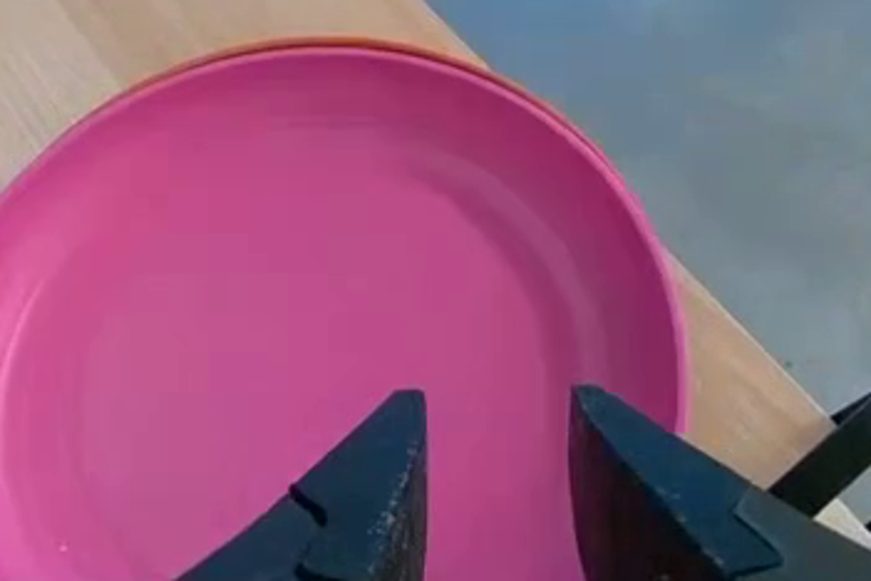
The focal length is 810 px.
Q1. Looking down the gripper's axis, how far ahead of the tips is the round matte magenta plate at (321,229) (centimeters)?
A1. 13.6 centimeters

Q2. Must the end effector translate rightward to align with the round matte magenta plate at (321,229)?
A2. No

